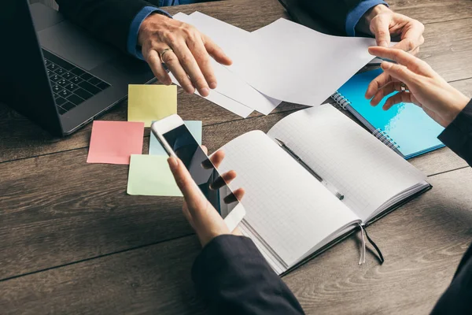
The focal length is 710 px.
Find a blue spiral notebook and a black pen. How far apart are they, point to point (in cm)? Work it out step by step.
Blue spiral notebook: pixel (392, 120), depth ≈ 99.1 cm
Black pen: pixel (310, 170), depth ≈ 91.0 cm
Offset across the image ≈ 14.0 cm
Depth offset = 99.1 - 91.0 = 8.1 cm
Straight-line distance = sqrt(offset across the image^2 + depth offset^2) = sqrt(14.0^2 + 8.1^2) = 16.2 cm
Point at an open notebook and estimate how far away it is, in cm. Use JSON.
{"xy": [301, 195], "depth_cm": 85.5}
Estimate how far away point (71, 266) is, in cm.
79.4
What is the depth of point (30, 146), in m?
0.91
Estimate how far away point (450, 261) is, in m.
0.83
